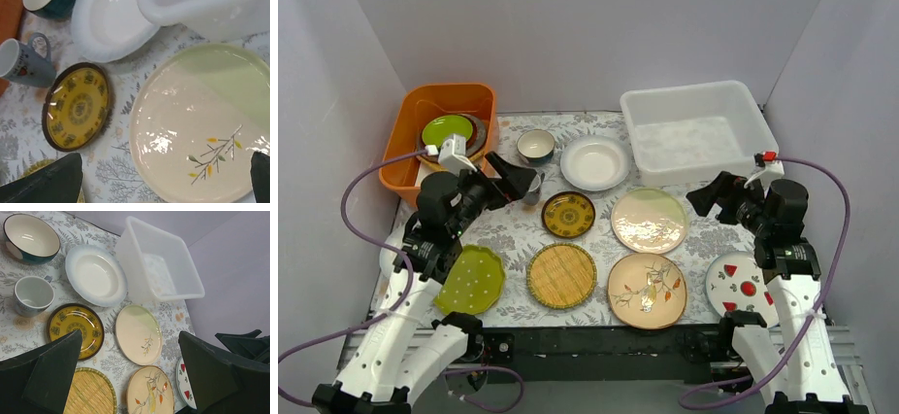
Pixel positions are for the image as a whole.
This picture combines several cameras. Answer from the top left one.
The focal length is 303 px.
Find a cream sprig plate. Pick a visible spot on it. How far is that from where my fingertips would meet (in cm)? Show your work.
Where the fingertips would meet: at (166, 159), depth: about 14.9 cm
Cream sprig plate: at (207, 124), depth: about 37.6 cm
Forward = object depth - fingertip depth = 37.6 - 14.9 = 22.7 cm
Right of the fingertips: about 4.9 cm
Down from the fingertips: about -1.3 cm
Distance = sqrt(forward^2 + right^2 + down^2) = sqrt(22.7^2 + 4.9^2 + (-1.3)^2) = 23.3 cm
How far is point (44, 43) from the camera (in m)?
0.60
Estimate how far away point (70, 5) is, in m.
0.55
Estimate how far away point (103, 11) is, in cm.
50.9
